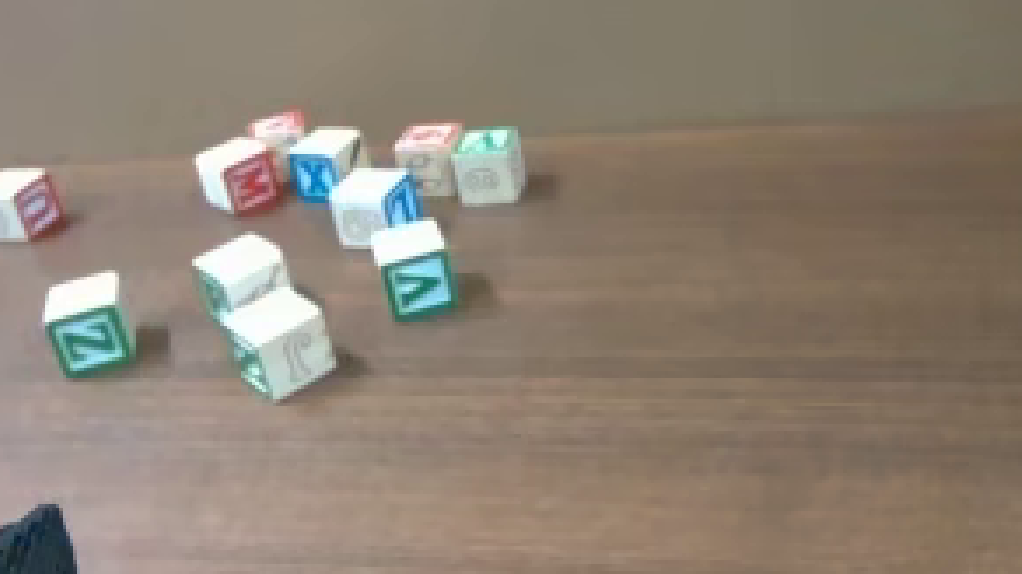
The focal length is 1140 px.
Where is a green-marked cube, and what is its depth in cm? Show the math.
Location: (85, 323)
Edge pixels: (76, 282), (100, 374)
Size in pixels = sqrt((100 - 76)^2 + (374 - 282)^2) = 95 px
True size: about 4.1 cm
Depth = focal length * true size / size in pixels = 1140 * 4.1 / 95 = 49.2 cm
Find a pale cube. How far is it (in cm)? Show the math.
Location: (278, 337)
Edge pixels: (259, 298), (303, 385)
Size in pixels = sqrt((303 - 259)^2 + (385 - 298)^2) = 97 px
True size: about 4.0 cm
Depth = focal length * true size / size in pixels = 1140 * 4.0 / 97 = 47.0 cm
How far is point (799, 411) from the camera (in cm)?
41.4
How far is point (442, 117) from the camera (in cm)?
68.6
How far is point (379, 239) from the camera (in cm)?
51.1
